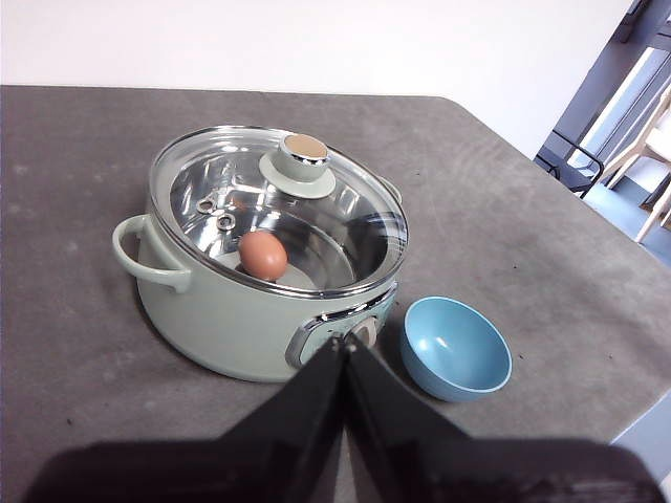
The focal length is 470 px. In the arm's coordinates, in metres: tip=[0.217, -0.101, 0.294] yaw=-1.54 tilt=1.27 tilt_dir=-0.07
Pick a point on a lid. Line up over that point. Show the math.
Lid: pixel (224, 182)
Going straight down, the gripper lands: below the image
Error right in the image: about -0.070 m
Error up in the image: about 0.317 m
Image right, in the arm's axes = (cos(yaw), sin(yaw)) = (cos(-1.54), sin(-1.54)) = (0.031, -1.000)
Image up, in the arm's axes = (-sin(yaw), cos(yaw)) = (1.000, 0.031)
Move = error right * image right + error up * image up = -0.070 * (0.031, -1.000) + 0.317 * (1.000, 0.031) = (0.315, 0.080) m
Target = tip + move = (0.217, -0.101) + (0.315, 0.080) = (0.532, -0.021) m
Distance to move = sqrt(0.315^2 + 0.080^2) = 0.325 m
Lined up already (within 0.02 m)? 0.325 >= 0.02, so no
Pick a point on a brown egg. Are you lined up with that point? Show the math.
Brown egg: pixel (264, 259)
Going straight down, the gripper lands: below the image
Error right in the image: about -0.017 m
Error up in the image: about 0.270 m
Image right, in the arm's axes = (cos(yaw), sin(yaw)) = (cos(-1.54), sin(-1.54)) = (0.031, -1.000)
Image up, in the arm's axes = (-sin(yaw), cos(yaw)) = (1.000, 0.031)
Move = error right * image right + error up * image up = -0.017 * (0.031, -1.000) + 0.270 * (1.000, 0.031) = (0.269, 0.025) m
Target = tip + move = (0.217, -0.101) + (0.269, 0.025) = (0.486, -0.076) m
Distance to move = sqrt(0.269^2 + 0.025^2) = 0.270 m
Lined up (within 0.02 m)? 0.270 >= 0.02, so no
